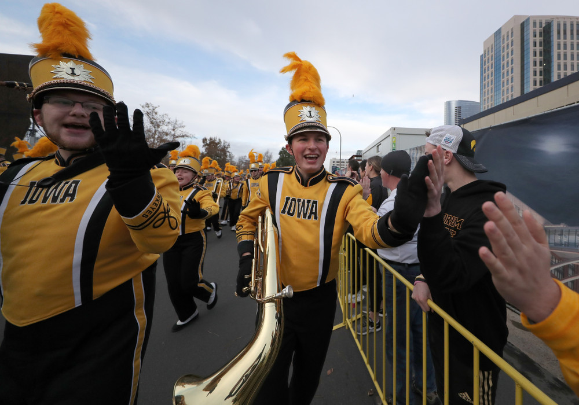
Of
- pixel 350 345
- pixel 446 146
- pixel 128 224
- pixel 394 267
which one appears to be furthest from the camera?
pixel 350 345

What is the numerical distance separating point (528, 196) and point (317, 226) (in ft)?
12.9

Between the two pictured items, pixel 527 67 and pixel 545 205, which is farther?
pixel 527 67

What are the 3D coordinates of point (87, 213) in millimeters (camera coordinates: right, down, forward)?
(-971, 51, 1205)

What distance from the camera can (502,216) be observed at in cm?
67

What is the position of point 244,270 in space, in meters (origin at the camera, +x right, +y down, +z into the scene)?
(-0.33, 0.50, 1.84)

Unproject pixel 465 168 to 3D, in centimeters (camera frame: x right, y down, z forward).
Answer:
(109, -21, 156)

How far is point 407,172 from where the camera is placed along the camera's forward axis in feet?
9.10

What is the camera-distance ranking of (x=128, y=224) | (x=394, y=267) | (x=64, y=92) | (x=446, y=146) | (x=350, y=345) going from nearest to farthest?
(x=128, y=224) → (x=64, y=92) → (x=446, y=146) → (x=394, y=267) → (x=350, y=345)

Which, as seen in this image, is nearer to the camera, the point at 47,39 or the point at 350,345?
the point at 47,39

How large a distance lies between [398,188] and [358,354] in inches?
102

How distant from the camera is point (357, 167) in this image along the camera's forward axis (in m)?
6.01

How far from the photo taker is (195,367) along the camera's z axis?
276cm

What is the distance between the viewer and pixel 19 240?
121 cm

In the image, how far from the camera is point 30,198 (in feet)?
4.14

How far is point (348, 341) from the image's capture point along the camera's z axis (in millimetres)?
3207

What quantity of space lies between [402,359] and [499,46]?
10419 centimetres

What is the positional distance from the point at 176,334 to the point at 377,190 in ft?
11.8

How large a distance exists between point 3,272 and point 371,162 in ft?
13.8

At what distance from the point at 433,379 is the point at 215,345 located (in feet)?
7.88

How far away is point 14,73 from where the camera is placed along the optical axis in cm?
202

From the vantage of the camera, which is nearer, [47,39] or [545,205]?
[47,39]

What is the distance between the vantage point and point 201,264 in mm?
3727
